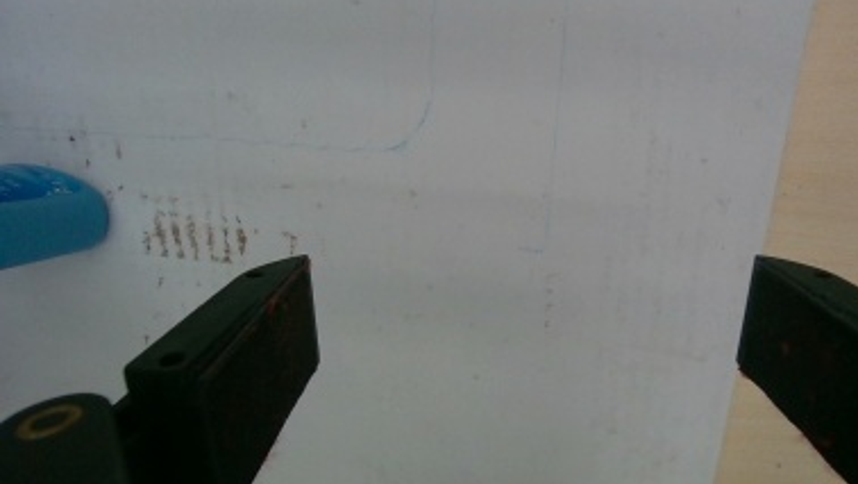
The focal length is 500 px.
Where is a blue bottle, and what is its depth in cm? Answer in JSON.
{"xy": [51, 207], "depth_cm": 28.5}
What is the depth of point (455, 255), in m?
0.29
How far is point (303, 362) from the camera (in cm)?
8.7
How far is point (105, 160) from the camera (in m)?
0.30
